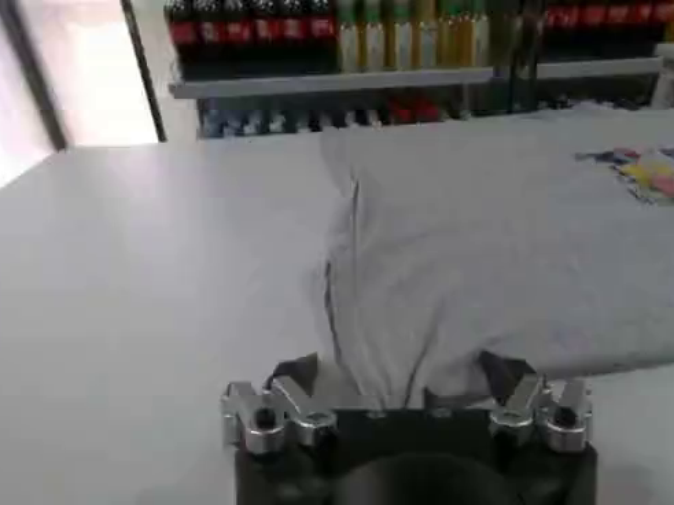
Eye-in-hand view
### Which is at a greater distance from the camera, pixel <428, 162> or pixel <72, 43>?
It's pixel <72, 43>.

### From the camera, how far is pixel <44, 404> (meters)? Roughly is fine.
Around 0.23m.

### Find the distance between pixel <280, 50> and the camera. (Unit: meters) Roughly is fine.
Roughly 1.24m.

